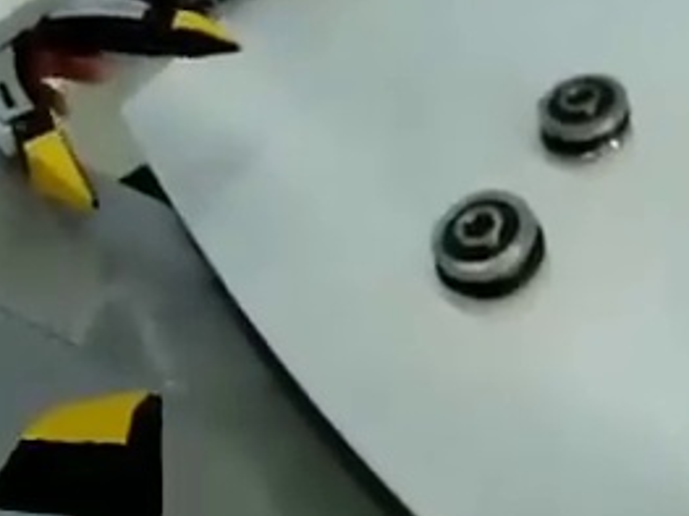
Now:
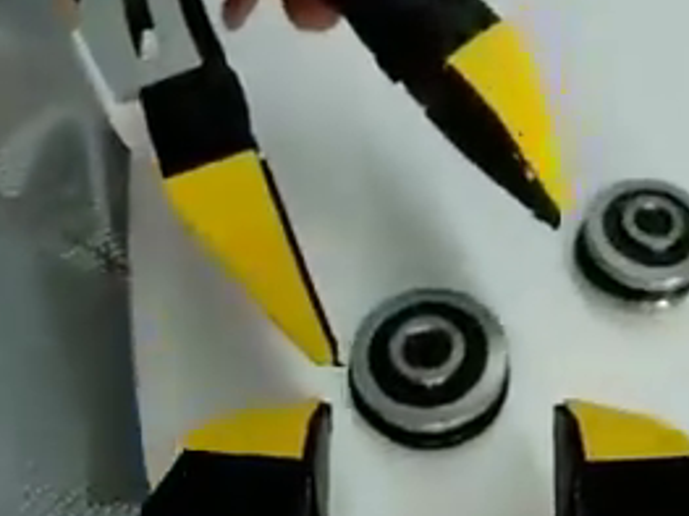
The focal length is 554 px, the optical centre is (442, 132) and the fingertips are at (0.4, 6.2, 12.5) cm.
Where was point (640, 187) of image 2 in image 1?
[563, 84]
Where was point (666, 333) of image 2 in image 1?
[624, 160]
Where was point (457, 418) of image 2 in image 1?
[515, 251]
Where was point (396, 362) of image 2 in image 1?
[464, 241]
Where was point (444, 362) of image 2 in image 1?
[492, 230]
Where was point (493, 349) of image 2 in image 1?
[519, 211]
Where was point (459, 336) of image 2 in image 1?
[496, 212]
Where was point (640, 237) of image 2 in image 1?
[574, 108]
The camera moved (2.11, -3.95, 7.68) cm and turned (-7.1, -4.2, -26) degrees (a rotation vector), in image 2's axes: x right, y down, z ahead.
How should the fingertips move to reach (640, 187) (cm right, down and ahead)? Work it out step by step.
In image 1: (563, 84)
Lens distortion: small
Corrected for the turn = (563, 84) rotated by (7.1, 4.2, 26) degrees = (632, 84)
Shift in y = 84 - 187 = -103 px
Pixels from centre = 84 - 132 = -48 px
Depth = (focal length * move down - pixels from centre * move ahead) / shift = (554 * (-3.95) - (-48) * 7.68) / (-103) = (-2188.3 - (-368.64)) / (-103) = -1819.66 / (-103) = 17.7 cm
Right of the camera ≈ 6.7 cm
Down from the camera ≈ 1.8 cm
Offset = (right, down, depth) - fingertips = (6.7, 1.8, 17.7) - (0.4, 6.2, 12.5) = (6.3, -4.4, 5.2) cm
Between the fingers? no
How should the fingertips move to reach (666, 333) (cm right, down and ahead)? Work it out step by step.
In image 1: (624, 160)
Lens distortion: too large to triangulate
Depth ≈ 15.1 cm
Right of the camera ≈ 6.8 cm
Down from the camera ≈ 6.1 cm
Offset = (right, down, depth) - fingertips = (6.8, 6.1, 15.1) - (0.4, 6.2, 12.5) = (6.4, -0.1, 2.6) cm
Between the fingers? no
